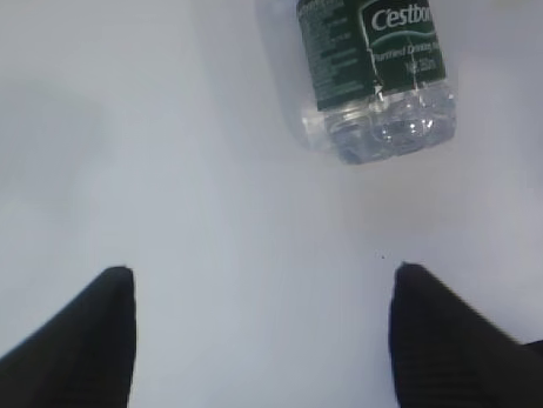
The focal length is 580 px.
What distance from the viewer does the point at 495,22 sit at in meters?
0.301

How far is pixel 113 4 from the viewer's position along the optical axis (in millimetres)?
294

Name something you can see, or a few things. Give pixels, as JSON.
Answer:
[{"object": "water bottle", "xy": [374, 34]}]

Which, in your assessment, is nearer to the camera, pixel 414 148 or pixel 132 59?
pixel 414 148

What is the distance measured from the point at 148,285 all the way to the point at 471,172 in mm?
181

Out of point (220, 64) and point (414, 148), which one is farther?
point (220, 64)

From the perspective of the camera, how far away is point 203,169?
305 millimetres

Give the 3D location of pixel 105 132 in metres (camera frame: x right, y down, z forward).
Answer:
(-0.088, -0.038, 0.302)

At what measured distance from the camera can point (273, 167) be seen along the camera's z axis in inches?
12.06

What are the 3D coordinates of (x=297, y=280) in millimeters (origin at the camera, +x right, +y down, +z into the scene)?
(14, 41, 314)

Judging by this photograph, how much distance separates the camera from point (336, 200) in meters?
0.309

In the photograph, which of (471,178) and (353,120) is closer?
(353,120)

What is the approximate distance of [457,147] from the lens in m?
0.308

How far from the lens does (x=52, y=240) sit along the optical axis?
0.307 meters

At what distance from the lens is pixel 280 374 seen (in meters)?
0.319

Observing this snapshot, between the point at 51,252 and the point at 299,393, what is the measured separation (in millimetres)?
152

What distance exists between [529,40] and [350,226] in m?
0.134

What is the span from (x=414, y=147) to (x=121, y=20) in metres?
0.163
